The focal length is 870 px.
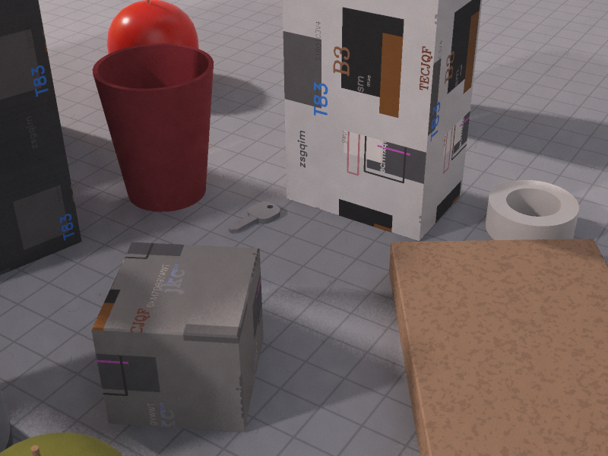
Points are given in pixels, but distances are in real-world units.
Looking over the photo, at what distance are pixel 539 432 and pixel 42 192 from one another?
29.3cm

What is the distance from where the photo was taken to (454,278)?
44.6 cm

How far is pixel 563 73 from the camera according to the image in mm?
720

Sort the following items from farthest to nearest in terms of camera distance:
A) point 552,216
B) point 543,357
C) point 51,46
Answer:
point 51,46 > point 552,216 > point 543,357

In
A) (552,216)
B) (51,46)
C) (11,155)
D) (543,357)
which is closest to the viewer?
(543,357)

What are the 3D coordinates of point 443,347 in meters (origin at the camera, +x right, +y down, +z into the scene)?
(0.065, 0.056, 0.401)

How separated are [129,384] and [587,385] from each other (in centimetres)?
20.1

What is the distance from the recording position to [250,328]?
39.2cm

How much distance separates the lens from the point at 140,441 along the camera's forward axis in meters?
0.384

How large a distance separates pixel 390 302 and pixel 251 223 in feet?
0.359

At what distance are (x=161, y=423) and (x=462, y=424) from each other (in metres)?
0.133

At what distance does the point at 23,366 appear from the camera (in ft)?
1.396

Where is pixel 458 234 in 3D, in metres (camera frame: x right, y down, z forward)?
(0.093, 0.004, 0.520)

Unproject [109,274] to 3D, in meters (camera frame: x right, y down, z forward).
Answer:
(-0.110, 0.026, 0.489)

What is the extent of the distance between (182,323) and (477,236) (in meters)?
0.221

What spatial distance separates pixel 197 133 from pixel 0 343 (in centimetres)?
16.7

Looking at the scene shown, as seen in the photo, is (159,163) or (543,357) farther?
(159,163)

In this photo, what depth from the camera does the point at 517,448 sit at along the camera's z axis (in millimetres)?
350

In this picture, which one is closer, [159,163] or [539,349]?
[539,349]

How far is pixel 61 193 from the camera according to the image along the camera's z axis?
0.492 meters

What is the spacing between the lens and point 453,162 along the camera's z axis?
0.525m

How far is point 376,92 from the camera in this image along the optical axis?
0.479m

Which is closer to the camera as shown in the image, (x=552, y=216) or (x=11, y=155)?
(x=11, y=155)
